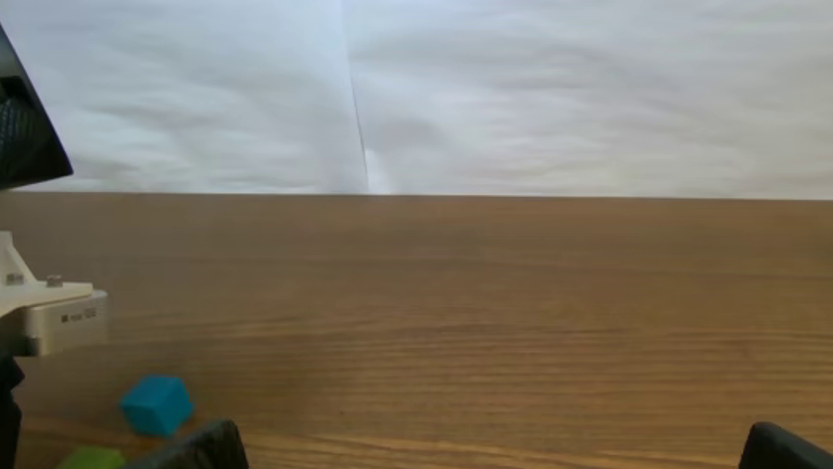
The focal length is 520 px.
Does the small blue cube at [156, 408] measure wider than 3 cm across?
yes
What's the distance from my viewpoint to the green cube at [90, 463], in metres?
approx. 0.278 m
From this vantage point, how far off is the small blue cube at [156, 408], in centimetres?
approx. 31.9 cm
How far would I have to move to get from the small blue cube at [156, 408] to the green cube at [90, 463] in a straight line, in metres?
approx. 0.047 m
